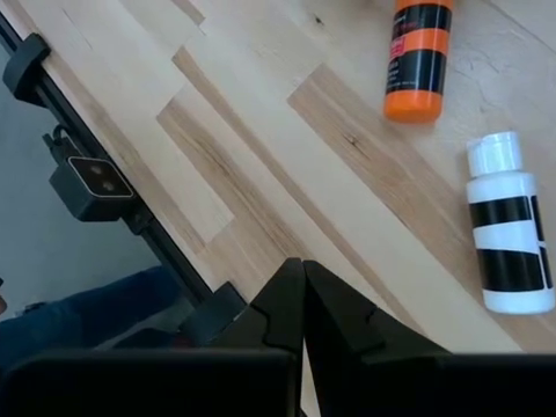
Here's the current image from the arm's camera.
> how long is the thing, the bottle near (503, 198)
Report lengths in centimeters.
about 10 centimeters
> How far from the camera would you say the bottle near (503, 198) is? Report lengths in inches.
about 8 inches
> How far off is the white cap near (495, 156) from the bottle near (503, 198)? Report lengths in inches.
about 1 inch
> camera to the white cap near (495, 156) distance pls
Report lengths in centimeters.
about 21 centimeters
